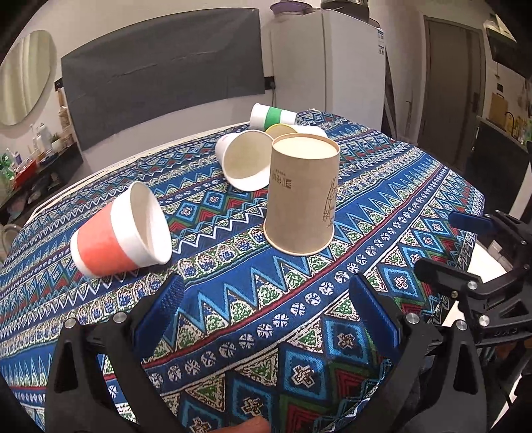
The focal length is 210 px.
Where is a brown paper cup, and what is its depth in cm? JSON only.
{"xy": [305, 161], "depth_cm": 12.8}
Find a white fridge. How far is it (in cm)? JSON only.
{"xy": [329, 59], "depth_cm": 67.8}
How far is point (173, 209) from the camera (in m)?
0.240
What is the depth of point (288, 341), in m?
0.117
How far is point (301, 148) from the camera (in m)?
0.141
